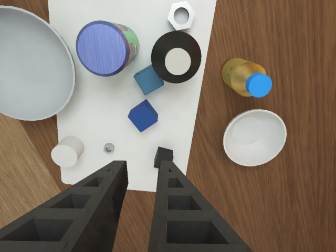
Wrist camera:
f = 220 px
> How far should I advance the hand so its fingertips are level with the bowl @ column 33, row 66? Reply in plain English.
Estimated 32.5 cm.
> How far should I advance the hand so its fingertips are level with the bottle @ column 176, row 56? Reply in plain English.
Estimated 19.5 cm.
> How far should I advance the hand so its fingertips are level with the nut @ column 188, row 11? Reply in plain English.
Estimated 31.9 cm.
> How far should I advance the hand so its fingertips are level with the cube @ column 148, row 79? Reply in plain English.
Estimated 29.8 cm.
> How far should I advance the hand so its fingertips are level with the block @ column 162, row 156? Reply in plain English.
Estimated 30.2 cm.
